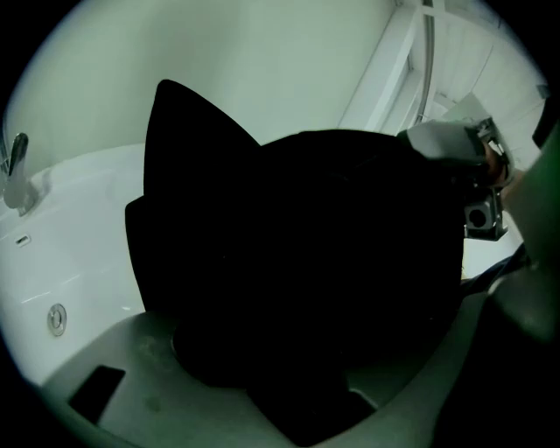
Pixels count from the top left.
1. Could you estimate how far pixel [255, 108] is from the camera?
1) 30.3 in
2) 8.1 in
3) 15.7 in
3
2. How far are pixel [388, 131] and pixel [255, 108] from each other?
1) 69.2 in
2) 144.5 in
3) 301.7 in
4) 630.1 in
1
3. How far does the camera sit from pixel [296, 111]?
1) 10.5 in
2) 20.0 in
2
